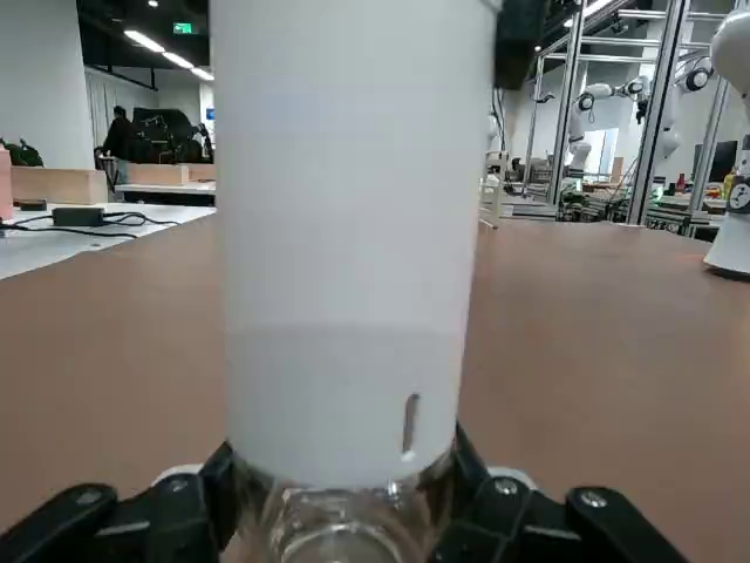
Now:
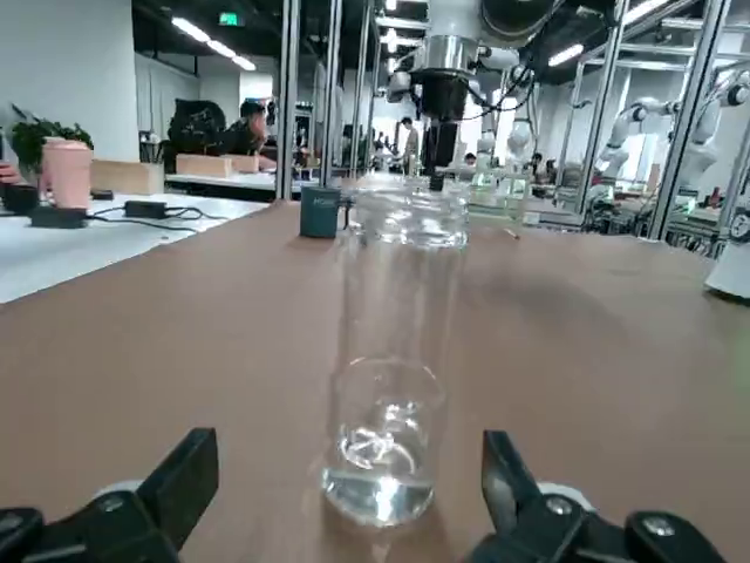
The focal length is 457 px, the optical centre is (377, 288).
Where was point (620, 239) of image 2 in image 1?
[600, 226]
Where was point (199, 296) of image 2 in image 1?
[116, 305]
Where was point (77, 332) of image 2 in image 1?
out of view
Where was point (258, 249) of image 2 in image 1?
[204, 251]
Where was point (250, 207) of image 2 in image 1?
[205, 211]
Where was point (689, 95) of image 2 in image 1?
[658, 73]
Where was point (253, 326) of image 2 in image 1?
[178, 338]
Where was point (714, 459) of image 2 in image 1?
out of view
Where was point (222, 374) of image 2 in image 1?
[117, 406]
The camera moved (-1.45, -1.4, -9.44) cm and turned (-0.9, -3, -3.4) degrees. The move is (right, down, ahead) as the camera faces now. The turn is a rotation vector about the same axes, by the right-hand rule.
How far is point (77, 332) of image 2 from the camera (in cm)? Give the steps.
Match in image 1: out of view, so can't triangulate
Depth by eye ≈ 40.7 cm
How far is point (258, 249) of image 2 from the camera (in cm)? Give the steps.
Match in image 1: (204, 251)
Lens distortion: small
With the camera's turn undone = (204, 251) rotated by (0.9, 3, 3.4) degrees = (233, 235)
Parallax in x = 233 − 258 = -25 px
Pixels from centre = 233 − 377 = -144 px
Depth = (focal length × move right − pixels from centre × move ahead) / parallax = (457 × (-1.45) − (-144) × (-9.44)) / (-25) = (-662.65 − 1359.36) / (-25) = -2022.01 / (-25) = 80.9 cm
